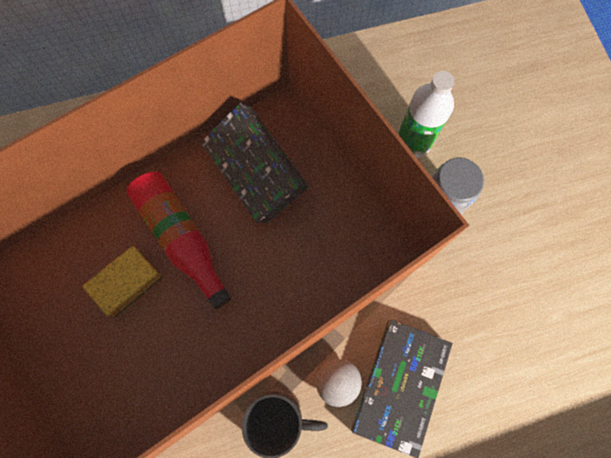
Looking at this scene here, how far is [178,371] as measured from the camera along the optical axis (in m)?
0.77

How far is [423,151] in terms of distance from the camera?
844mm

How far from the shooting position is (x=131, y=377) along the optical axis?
76.7 cm

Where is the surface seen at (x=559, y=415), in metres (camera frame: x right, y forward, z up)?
(0.390, 0.755, -0.287)

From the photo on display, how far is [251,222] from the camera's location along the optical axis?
83.2 centimetres

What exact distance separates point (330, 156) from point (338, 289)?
228 millimetres

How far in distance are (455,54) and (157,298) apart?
67.9 centimetres

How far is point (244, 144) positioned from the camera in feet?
2.63

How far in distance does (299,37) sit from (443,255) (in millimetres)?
408

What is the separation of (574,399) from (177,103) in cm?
75.3

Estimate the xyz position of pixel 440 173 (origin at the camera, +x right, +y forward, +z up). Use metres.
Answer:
(0.196, 0.725, 0.081)

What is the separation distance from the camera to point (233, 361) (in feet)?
2.54

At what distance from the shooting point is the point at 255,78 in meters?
0.82

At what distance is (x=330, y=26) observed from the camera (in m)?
1.12

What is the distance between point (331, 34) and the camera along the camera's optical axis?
114.6 centimetres

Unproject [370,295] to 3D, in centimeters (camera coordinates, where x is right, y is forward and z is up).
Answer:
(7.6, 58.3, -7.8)
